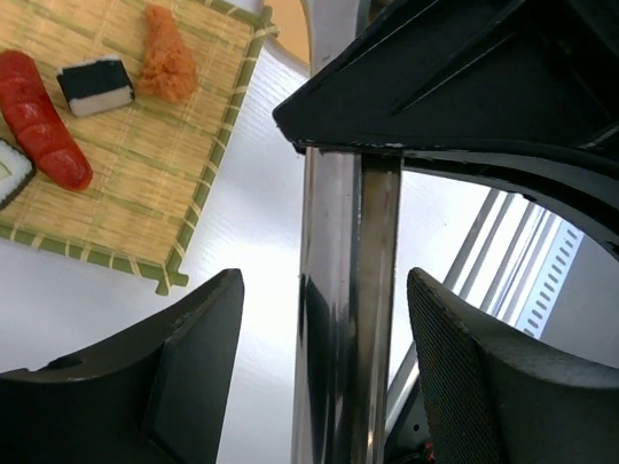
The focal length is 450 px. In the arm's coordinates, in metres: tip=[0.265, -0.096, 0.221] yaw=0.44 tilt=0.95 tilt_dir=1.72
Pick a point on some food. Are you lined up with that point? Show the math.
Food: at (33, 122)
Where the gripper would land if lowered straight down: (321, 280)
Gap right in the picture ≈ -0.121 m
Gap up in the picture ≈ 0.085 m
Picture right, in the arm's axes = (cos(yaw), sin(yaw)) = (cos(0.44), sin(0.44)) = (0.905, 0.426)
Picture up, in the arm's axes = (-sin(yaw), cos(yaw)) = (-0.426, 0.905)
Move = gap right × picture right + gap up × picture up = -0.121 × (0.905, 0.426) + 0.085 × (-0.426, 0.905) = (-0.146, 0.025) m
Goal = tip + move = (0.265, -0.096) + (-0.146, 0.025) = (0.119, -0.071) m
Distance to move = √((-0.146)² + 0.025²) = 0.148 m
Lined up (within 0.02 m)? 0.148 ≥ 0.02, so no
